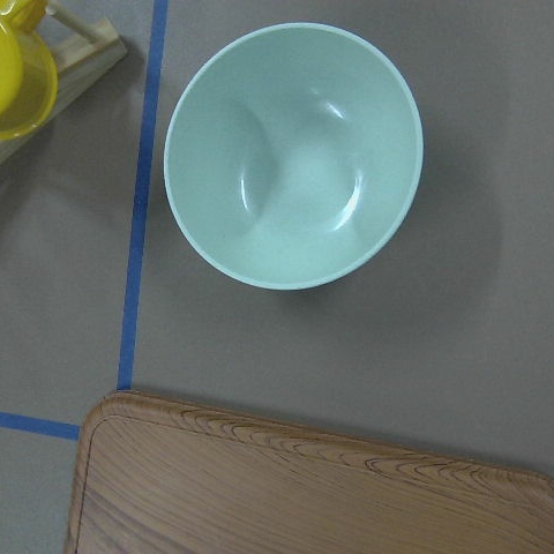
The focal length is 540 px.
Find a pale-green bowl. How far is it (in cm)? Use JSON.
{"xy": [293, 147], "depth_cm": 32.2}
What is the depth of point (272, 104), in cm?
31.5
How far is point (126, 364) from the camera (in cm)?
35.0
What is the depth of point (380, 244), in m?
0.258
